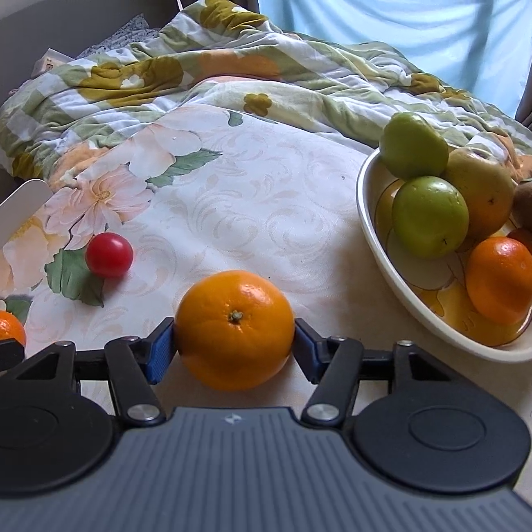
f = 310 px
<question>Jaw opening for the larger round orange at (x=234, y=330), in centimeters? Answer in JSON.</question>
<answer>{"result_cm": 4.8}</answer>
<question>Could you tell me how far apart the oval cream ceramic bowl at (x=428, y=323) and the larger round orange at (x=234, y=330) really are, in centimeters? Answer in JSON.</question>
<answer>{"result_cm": 9.9}</answer>
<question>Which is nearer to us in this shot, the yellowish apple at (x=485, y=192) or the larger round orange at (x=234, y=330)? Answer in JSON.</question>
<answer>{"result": "larger round orange"}</answer>
